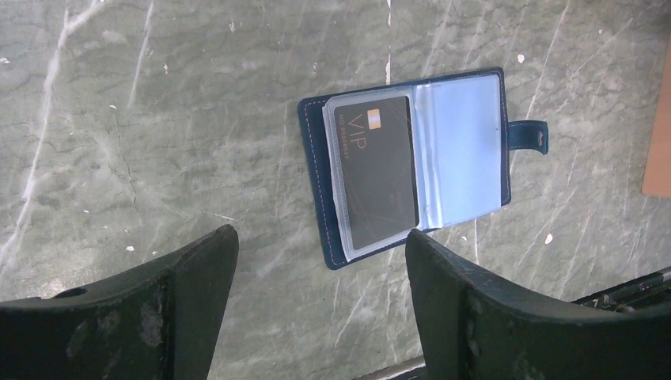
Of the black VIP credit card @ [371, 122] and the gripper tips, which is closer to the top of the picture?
the black VIP credit card @ [371, 122]
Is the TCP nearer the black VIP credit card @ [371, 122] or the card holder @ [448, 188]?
the black VIP credit card
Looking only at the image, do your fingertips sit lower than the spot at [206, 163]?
yes
